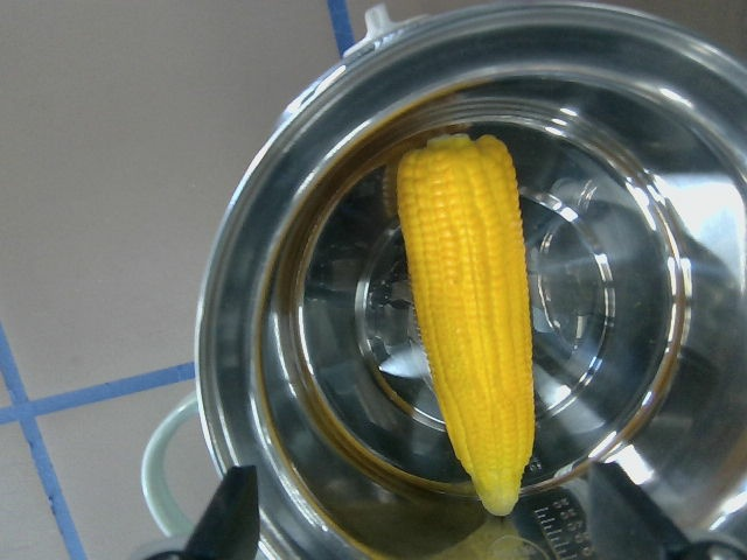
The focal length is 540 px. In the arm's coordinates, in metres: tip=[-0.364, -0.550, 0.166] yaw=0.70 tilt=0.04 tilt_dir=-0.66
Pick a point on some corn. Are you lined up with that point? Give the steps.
Corn: at (458, 191)
Going straight down, the gripper lands at: (397, 354)
Error right in the image ≈ 0.022 m
Error up in the image ≈ 0.085 m
Image right, in the arm's axes = (cos(yaw), sin(yaw)) = (cos(0.70), sin(0.70)) = (0.765, 0.644)
Image up, in the arm's axes = (-sin(yaw), cos(yaw)) = (-0.644, 0.765)
Move = error right × image right + error up × image up = 0.022 × (0.765, 0.644) + 0.085 × (-0.644, 0.765) = (-0.038, 0.079) m
New position = tip + move = (-0.364, -0.550) + (-0.038, 0.079) = (-0.402, -0.471) m
Distance to move = √((-0.038)² + 0.079²) = 0.088 m
Lined up (within 0.02 m)? 0.088 ≥ 0.02, so no
